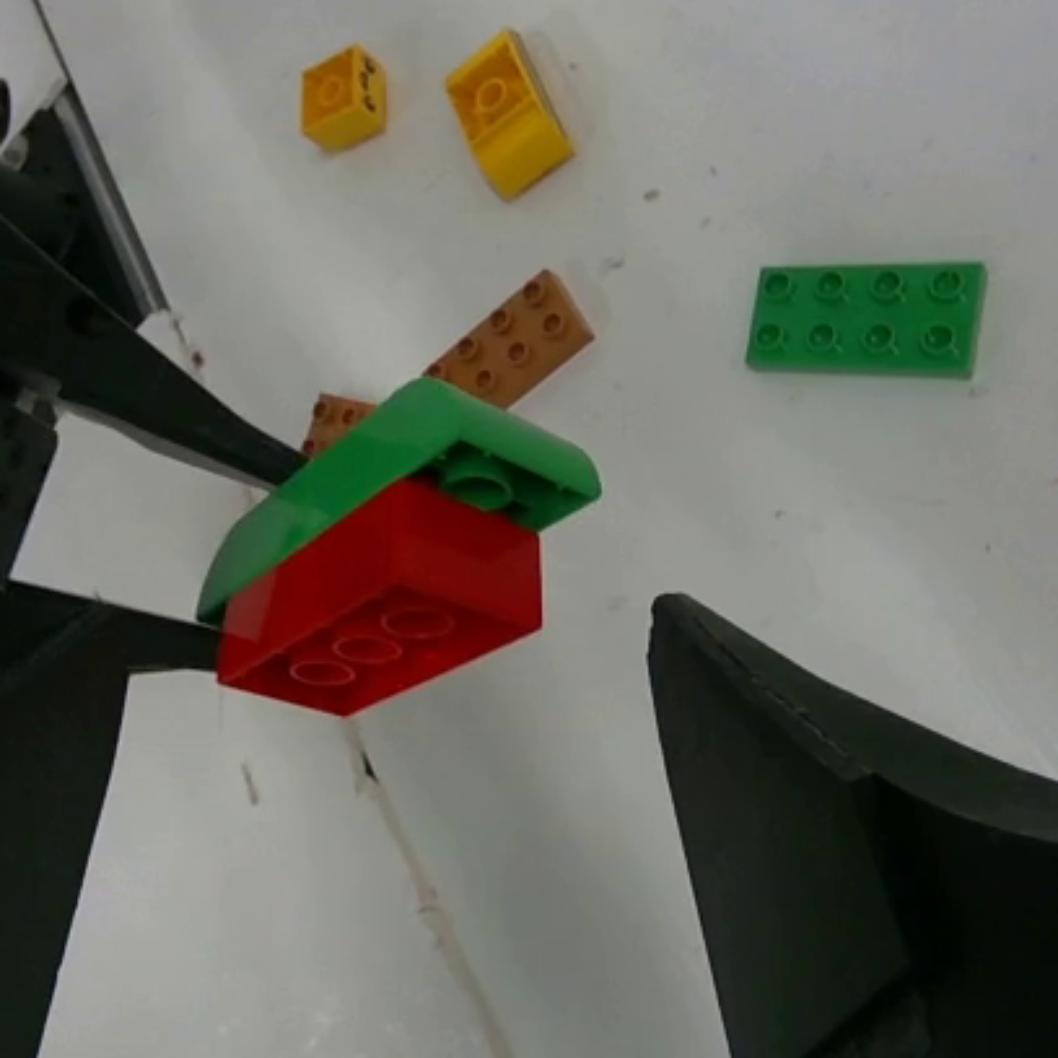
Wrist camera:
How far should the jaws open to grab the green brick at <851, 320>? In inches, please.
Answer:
1.3 in
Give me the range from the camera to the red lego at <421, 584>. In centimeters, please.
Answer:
16.9 cm
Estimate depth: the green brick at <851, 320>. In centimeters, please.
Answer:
30.1 cm
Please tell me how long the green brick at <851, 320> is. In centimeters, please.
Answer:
6.3 cm
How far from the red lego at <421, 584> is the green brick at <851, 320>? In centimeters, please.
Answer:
19.4 cm
